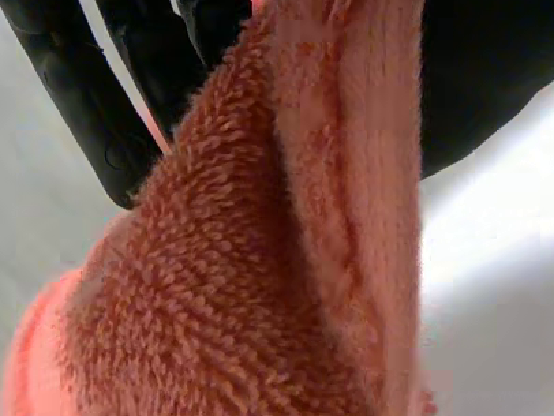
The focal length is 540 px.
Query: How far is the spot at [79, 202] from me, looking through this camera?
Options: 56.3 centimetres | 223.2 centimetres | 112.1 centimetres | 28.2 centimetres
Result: 56.3 centimetres
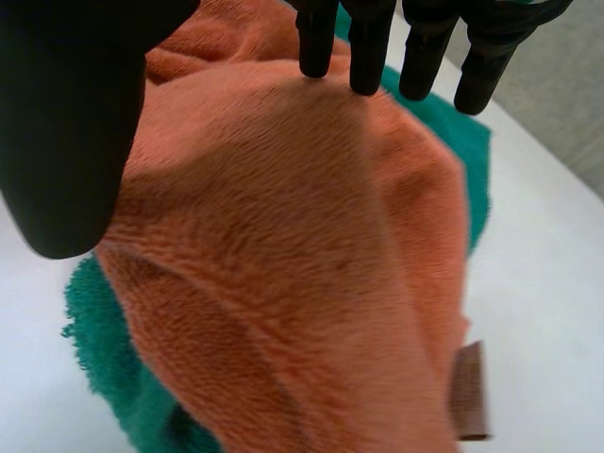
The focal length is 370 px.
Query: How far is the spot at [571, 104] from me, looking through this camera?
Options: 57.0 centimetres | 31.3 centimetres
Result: 57.0 centimetres
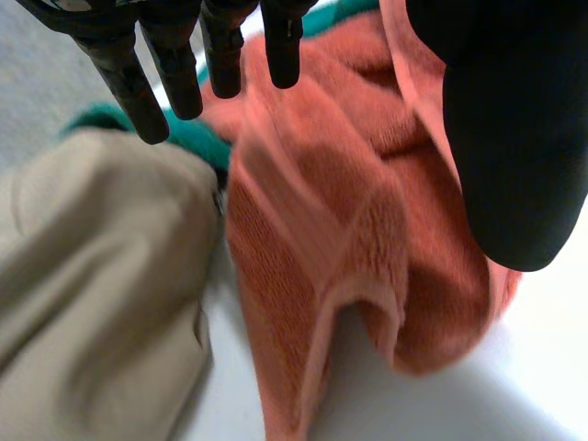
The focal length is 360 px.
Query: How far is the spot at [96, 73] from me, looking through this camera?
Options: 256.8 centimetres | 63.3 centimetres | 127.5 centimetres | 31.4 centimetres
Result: 63.3 centimetres
